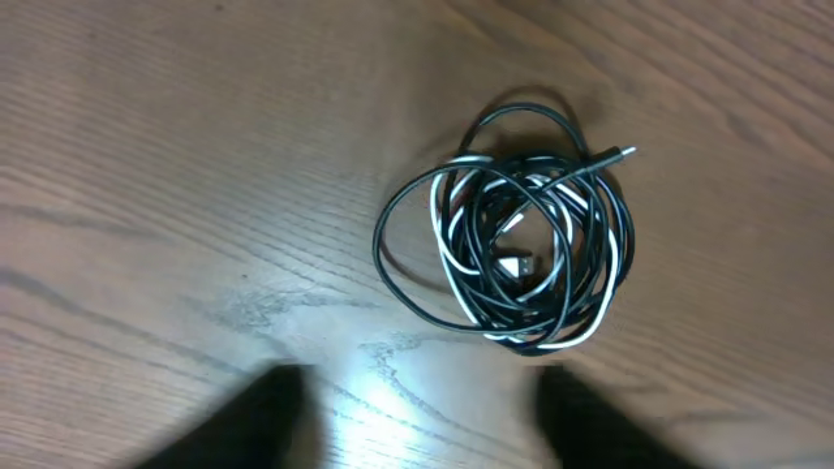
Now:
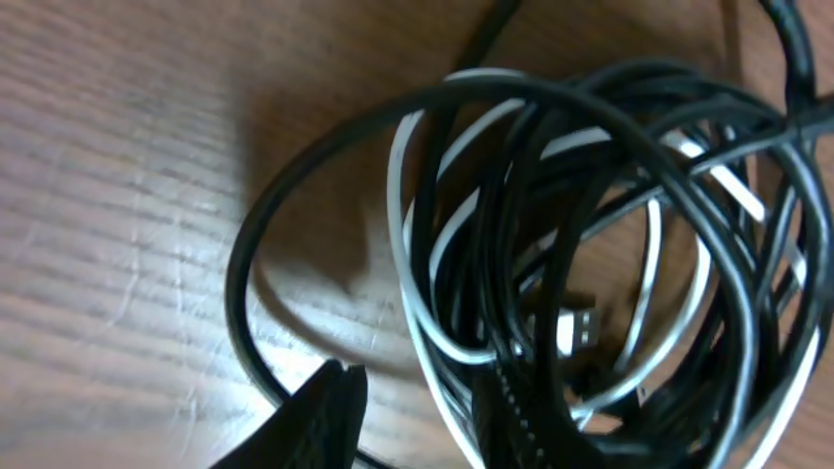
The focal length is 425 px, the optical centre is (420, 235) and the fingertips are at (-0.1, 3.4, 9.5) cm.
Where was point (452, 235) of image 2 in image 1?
[456, 222]
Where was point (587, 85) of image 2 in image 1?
[501, 162]
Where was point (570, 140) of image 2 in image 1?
[492, 183]
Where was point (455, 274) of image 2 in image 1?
[459, 237]
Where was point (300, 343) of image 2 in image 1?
[400, 273]
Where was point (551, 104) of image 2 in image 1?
[486, 170]
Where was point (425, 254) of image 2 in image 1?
[446, 231]
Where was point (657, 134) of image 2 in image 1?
[522, 178]
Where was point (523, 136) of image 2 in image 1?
[477, 183]
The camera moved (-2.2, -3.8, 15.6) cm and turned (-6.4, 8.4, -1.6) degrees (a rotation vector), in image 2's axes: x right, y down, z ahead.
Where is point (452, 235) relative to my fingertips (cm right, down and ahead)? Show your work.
In image 1: (456, 222)
Lens distortion: small
Without the rotation = (456, 222) rotated by (6.4, -8.4, 1.6) degrees = (395, 174)
Shift in y = 174 − 235 = -61 px
Pixels from centre = 174 − 235 = -61 px
Depth = (focal length × move down − pixels from centre × move ahead) ÷ shift = (425 × (-3.8) − (-61) × 15.6) ÷ (-61) = (-1615 − (-951.6)) ÷ (-61) = -663.4 ÷ (-61) = 10.9 cm
Right of the camera = (x − centre x) × depth ÷ focal length = (452 − 420) × 10.9 ÷ 425 = 0.8 cm
Down from the camera = (y − centre y) × depth ÷ focal length = (235 − 235) × 10.9 ÷ 425 = 0.0 cm
Offset = (right, down, depth) − fingertips = (0.8, 0.0, 10.9) − (-0.1, 3.4, 9.5) = (0.9, -3.4, 1.4) cm
Between the fingers? no
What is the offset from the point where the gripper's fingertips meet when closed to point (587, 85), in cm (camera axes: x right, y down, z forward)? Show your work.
In image 1: (501, 162)
Lens distortion: small
Without the rotation = (501, 162) rotated by (6.4, -8.4, 1.6) degrees = (442, 115)
Shift in x = 442 − 587 = -145 px
Pixels from centre = 442 − 420 = 22 px
Depth = (focal length × move right − pixels from centre × move ahead) ÷ shift = (425 × (-2.2) − 22 × 15.6) ÷ (-145) = (-935 − 343.2) ÷ (-145) = -1278.2 ÷ (-145) = 8.8 cm
Right of the camera = (x − centre x) × depth ÷ focal length = (587 − 420) × 8.8 ÷ 425 = 3.5 cm
Down from the camera = (y − centre y) × depth ÷ focal length = (85 − 235) × 8.8 ÷ 425 = -3.1 cm
Offset = (right, down, depth) − fingertips = (3.5, -3.1, 8.8) − (-0.1, 3.4, 9.5) = (3.6, -6.5, -0.7) cm
Between the fingers? no
